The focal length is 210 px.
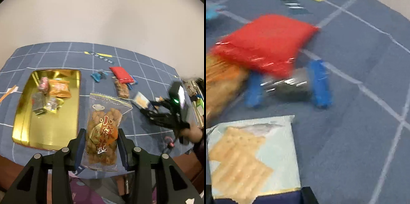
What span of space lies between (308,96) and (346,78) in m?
0.05

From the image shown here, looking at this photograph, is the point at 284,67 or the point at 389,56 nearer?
the point at 284,67

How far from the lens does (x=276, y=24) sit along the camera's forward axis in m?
0.19

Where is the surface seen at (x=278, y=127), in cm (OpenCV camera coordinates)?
(-1.8, 1.6, 12.8)

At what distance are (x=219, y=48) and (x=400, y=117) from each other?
167mm

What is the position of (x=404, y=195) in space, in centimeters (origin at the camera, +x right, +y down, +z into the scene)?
(8.1, 6.8, 14.1)

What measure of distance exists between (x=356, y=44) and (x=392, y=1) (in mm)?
175

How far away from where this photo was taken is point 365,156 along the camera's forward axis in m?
0.15

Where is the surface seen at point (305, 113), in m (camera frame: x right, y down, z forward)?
(-0.002, 0.009, 0.159)

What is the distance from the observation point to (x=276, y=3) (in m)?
0.25

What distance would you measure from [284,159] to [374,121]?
0.301 ft

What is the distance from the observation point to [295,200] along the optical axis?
0.10 metres

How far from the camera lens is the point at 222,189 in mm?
99

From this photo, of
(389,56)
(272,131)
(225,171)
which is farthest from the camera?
(389,56)

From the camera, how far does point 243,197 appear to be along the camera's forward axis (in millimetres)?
99

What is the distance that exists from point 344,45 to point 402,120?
9.9 centimetres

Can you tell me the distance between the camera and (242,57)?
5.64 inches

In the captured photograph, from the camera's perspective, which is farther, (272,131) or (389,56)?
(389,56)

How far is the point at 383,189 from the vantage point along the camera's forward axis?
13.9 cm

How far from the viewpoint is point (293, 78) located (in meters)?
0.15

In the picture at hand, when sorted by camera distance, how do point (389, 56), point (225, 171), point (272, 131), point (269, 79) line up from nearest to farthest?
point (225, 171), point (272, 131), point (269, 79), point (389, 56)

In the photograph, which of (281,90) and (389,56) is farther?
(389,56)

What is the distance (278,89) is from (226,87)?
37 mm
